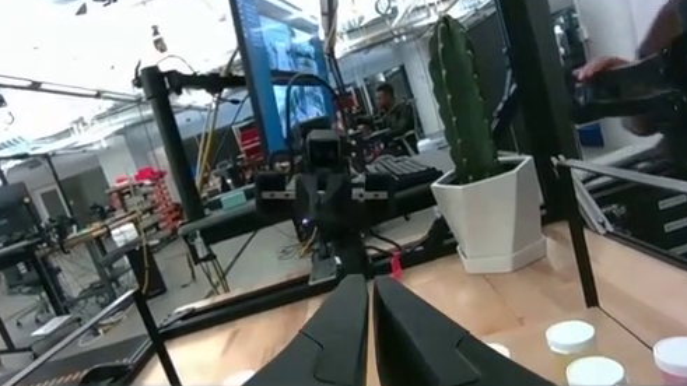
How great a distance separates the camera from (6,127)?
12.106 feet

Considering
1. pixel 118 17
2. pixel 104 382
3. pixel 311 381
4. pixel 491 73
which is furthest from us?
pixel 118 17

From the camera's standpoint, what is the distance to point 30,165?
12.271 ft

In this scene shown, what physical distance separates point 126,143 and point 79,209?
705 millimetres

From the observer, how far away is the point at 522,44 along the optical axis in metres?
0.69

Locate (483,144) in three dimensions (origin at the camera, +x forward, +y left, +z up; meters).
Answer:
(0.625, -0.189, 0.065)

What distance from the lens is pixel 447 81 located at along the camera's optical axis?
608 mm

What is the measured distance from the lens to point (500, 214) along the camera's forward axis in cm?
61.7

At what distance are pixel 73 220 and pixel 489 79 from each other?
4045 millimetres

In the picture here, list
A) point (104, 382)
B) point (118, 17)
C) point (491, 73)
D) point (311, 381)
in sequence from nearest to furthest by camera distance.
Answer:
point (311, 381), point (104, 382), point (491, 73), point (118, 17)

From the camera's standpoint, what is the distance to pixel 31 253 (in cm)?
341.7

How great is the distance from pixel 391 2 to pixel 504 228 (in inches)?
144.68

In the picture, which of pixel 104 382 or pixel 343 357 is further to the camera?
pixel 104 382

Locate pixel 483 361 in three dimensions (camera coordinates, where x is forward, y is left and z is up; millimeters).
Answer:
(64, -20, -24)

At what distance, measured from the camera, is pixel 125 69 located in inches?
145.35

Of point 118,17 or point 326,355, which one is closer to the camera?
point 326,355

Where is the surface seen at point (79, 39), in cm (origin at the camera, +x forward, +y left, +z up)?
(356.7, 210.6, 121.9)

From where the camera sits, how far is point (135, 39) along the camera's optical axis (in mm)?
3676

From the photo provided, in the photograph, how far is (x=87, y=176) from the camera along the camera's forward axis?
3.91m

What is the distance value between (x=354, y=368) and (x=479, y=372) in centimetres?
1.7

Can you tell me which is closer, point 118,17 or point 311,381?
point 311,381

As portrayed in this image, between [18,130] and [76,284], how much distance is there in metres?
1.39

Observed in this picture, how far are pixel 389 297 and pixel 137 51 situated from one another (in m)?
4.16
